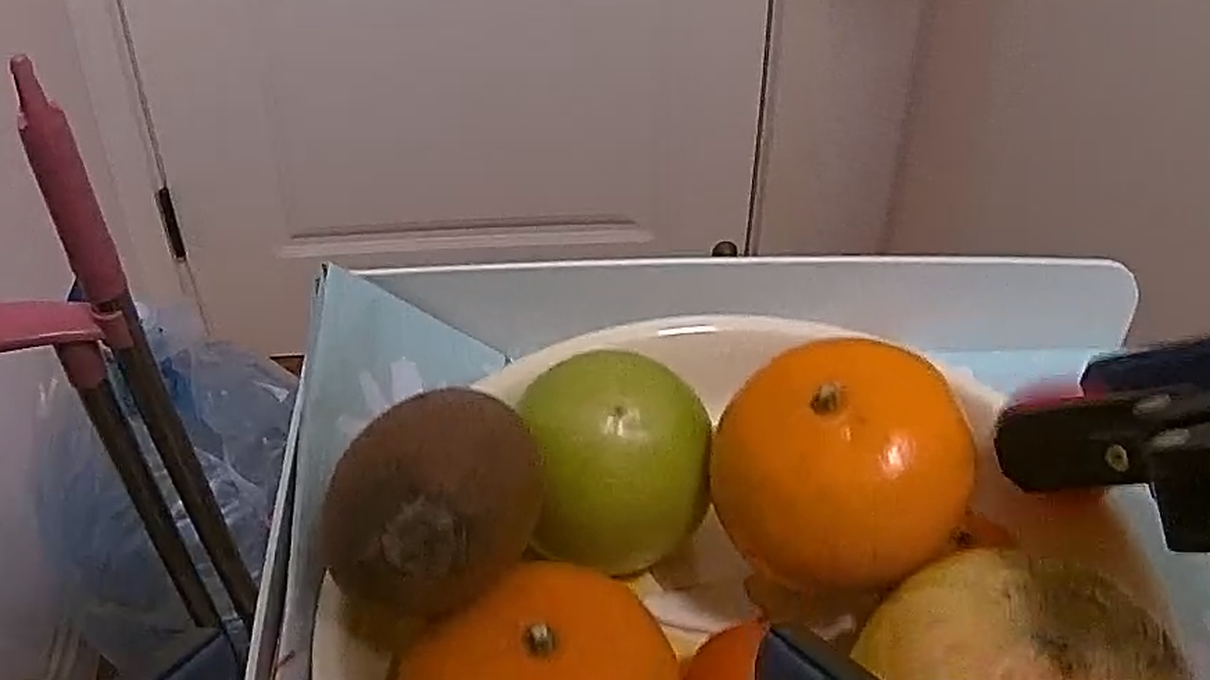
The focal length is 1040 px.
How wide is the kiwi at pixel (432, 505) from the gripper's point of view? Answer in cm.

4.9 cm

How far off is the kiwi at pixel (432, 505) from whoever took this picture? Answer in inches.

7.4 in

